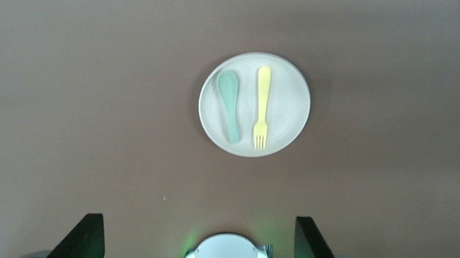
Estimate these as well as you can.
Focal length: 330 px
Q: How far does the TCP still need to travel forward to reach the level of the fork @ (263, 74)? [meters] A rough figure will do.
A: Roughly 0.42 meters.
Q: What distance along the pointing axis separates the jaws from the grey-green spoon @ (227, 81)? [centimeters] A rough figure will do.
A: Roughly 42 centimeters.
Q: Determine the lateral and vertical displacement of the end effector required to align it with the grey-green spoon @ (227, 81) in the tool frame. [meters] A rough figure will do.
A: Right by 0.02 meters / up by 0.08 meters.
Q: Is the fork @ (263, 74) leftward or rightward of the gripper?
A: Right.
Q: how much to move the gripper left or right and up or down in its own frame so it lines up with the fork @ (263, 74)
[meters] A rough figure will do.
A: Right by 0.09 meters / up by 0.09 meters.
